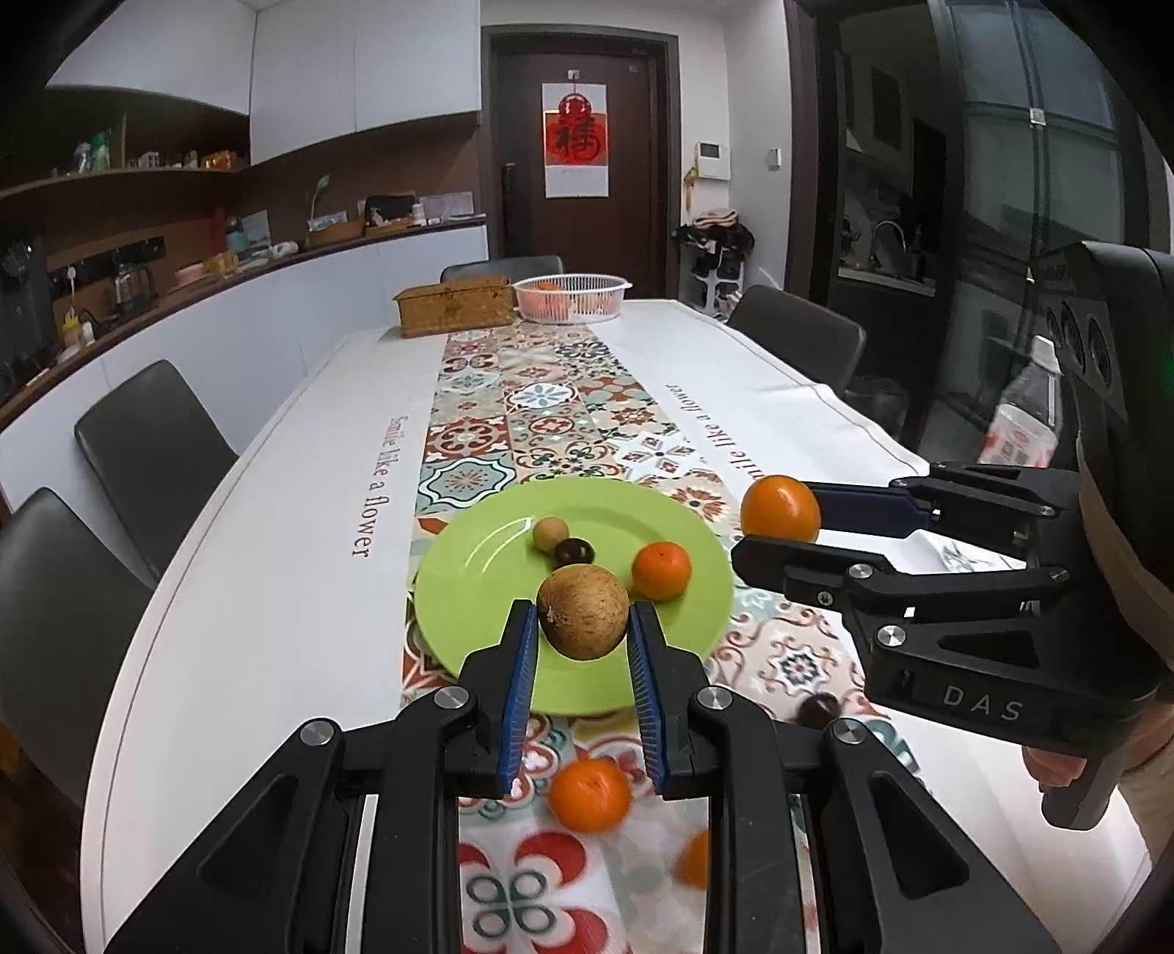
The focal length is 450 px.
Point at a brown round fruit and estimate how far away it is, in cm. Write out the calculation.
Position in the image: (580, 597)
Opposite edges: (577, 563), (590, 659)
Span in the image = √((590 − 577)² + (659 − 563)²) = 97 px
True span ≈ 2.6 cm
Distance = focal length × true span / span in the image = 450 × 2.6 / 97 = 12.1 cm
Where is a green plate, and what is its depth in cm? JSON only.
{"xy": [483, 564], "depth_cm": 32.8}
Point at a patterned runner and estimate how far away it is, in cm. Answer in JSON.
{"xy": [532, 402], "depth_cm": 58.1}
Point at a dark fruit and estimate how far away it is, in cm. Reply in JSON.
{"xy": [572, 551], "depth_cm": 31.5}
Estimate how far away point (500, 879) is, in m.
0.16
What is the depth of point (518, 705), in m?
0.09
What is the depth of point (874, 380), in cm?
198.8
